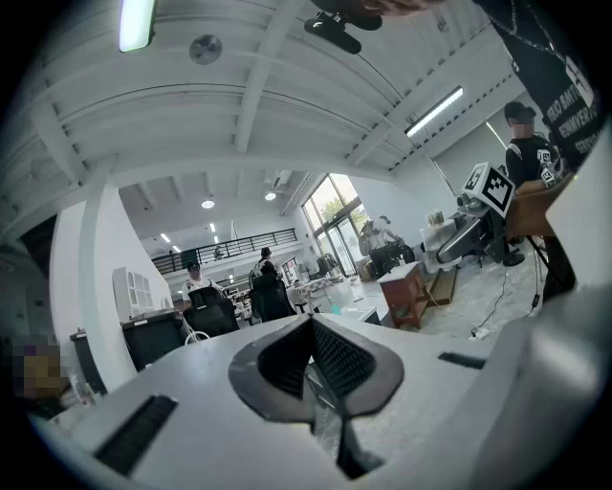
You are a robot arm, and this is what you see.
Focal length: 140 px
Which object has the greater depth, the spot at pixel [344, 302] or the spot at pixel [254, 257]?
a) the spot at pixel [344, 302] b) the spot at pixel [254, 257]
b
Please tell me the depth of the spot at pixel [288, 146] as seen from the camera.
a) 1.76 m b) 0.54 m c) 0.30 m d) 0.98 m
a
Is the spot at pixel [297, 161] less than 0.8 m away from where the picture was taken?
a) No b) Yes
a
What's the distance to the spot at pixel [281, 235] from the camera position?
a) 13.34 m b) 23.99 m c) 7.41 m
c
